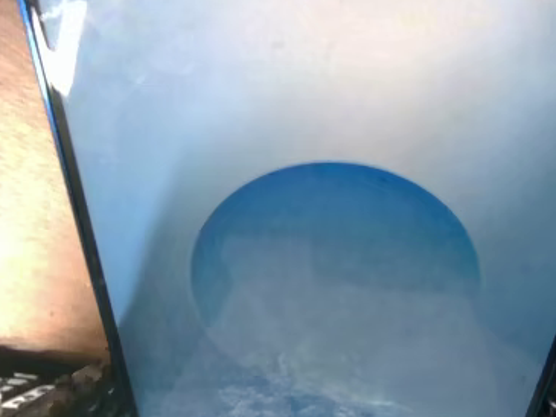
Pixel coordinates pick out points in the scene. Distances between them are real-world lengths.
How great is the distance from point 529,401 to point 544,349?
0.01 meters

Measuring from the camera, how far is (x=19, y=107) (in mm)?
264

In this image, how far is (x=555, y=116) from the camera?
0.191ft

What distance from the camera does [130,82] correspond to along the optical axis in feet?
0.21

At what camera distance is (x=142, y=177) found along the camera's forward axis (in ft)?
0.23

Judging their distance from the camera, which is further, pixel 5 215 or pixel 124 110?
pixel 5 215

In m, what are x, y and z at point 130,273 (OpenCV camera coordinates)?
(-0.022, 0.010, 0.078)

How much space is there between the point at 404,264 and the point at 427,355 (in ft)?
0.06

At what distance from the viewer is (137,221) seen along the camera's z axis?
73mm

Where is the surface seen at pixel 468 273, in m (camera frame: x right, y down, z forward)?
(0.028, 0.010, 0.071)

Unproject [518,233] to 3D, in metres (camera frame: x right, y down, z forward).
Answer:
(0.034, 0.004, 0.067)

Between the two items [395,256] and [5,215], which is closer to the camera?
[395,256]

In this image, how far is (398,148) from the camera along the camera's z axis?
6.3 centimetres

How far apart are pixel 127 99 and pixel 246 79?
1.5cm

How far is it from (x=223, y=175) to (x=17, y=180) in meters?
0.28

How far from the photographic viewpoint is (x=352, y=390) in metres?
0.08

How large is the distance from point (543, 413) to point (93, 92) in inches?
3.52

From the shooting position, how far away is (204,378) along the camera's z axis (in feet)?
0.28

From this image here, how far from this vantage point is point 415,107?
6.0cm

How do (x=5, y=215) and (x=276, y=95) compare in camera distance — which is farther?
(x=5, y=215)
